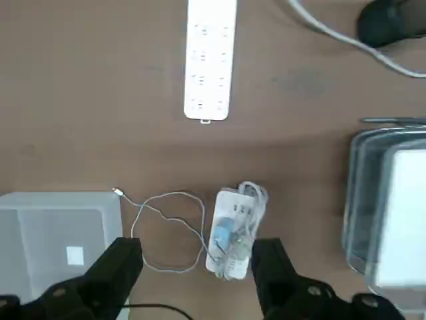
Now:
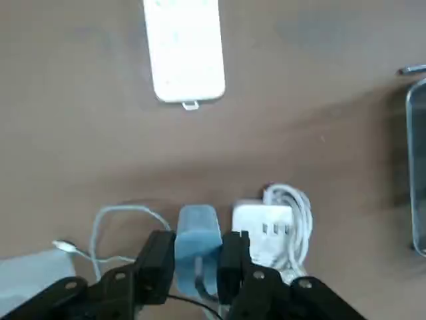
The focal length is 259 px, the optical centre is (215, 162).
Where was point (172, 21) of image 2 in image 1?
[201, 70]
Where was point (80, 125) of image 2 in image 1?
[138, 122]
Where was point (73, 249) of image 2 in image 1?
[122, 194]
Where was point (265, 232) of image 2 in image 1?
[235, 210]
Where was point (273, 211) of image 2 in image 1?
[242, 197]
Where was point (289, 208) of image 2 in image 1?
[253, 198]
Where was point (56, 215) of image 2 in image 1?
[116, 171]
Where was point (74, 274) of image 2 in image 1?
[119, 208]
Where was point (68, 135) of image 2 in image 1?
[130, 127]
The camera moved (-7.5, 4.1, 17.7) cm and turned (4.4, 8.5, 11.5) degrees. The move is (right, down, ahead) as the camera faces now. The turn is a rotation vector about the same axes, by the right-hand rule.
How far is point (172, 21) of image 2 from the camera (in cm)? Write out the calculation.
Same point in image 1: (201, 70)
Lens distortion: small
With the camera's turn undone = (201, 70) rotated by (-4.4, -8.5, -11.5) degrees = (147, 98)
Disparity in y = 98 - 21 = 77 px
Pixels from centre = 98 - 162 = -64 px
Depth = (focal length · move down - pixels from centre · move ahead) / disparity = (259 · 4.1 - (-64) · 17.7) / 77 = (1061.9 - (-1132.8)) / 77 = 2194.7 / 77 = 28.5 cm
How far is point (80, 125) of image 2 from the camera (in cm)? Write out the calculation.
Same point in image 1: (138, 122)
Lens distortion: small
With the camera's turn undone = (138, 122) rotated by (-4.4, -8.5, -11.5) degrees = (90, 161)
Disparity in y = 161 - 125 = 36 px
Pixels from centre = 161 - 162 = -1 px
Depth = (focal length · move down - pixels from centre · move ahead) / disparity = (259 · 4.1 - (-1) · 17.7) / 36 = (1061.9 - (-17.7)) / 36 = 1079.6 / 36 = 30.0 cm
